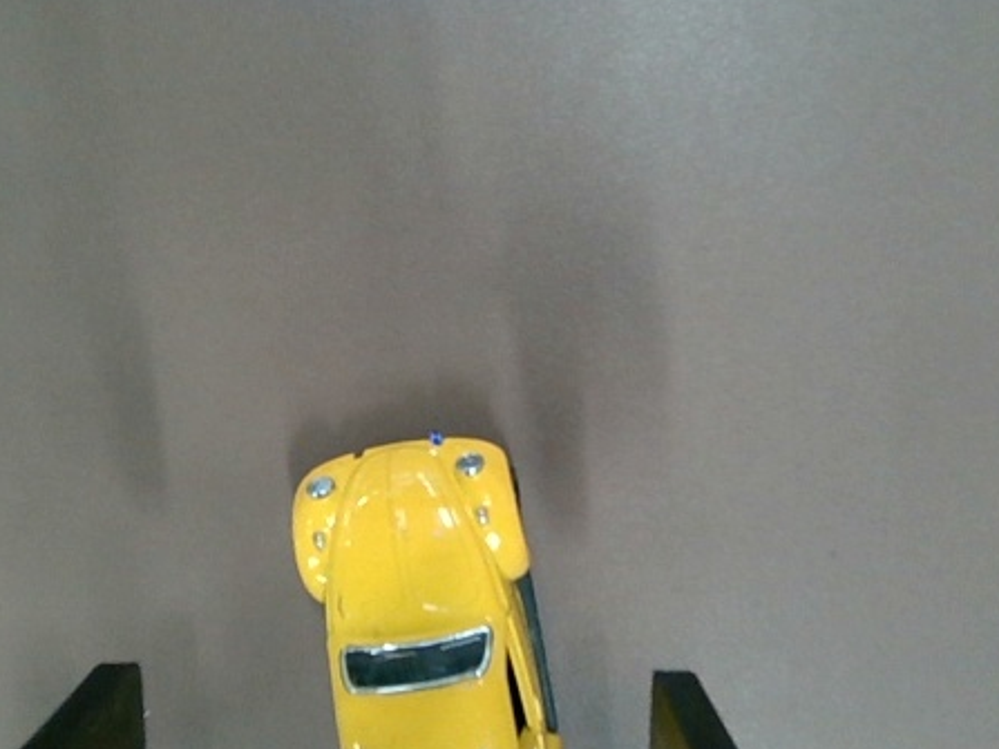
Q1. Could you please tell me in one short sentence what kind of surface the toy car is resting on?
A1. The toy car is resting on a plain grey surface.

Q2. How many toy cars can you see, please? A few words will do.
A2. One toy car

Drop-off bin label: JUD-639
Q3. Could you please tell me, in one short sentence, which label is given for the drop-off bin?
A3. The drop-off bin label is JUD-639.

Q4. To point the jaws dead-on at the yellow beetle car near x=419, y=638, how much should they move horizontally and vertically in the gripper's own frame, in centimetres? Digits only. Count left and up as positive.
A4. (-0.3, 0.9)

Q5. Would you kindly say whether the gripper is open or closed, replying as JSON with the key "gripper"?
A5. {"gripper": "open"}

